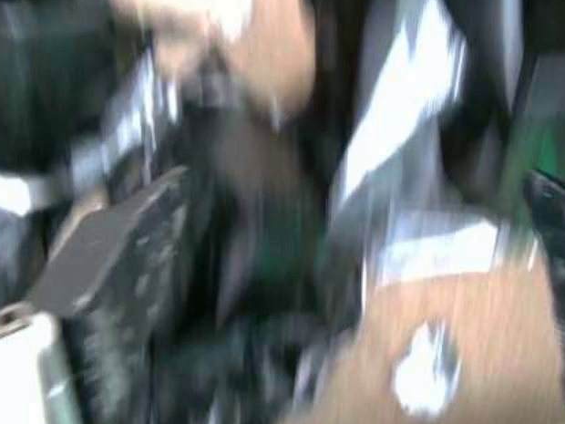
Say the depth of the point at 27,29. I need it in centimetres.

33.9 cm

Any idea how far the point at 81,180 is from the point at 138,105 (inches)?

2.9 in

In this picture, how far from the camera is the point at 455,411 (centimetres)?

39.9 cm

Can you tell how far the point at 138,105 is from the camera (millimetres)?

433 mm

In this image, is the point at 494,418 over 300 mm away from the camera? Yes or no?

yes

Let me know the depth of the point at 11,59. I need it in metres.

0.331 m

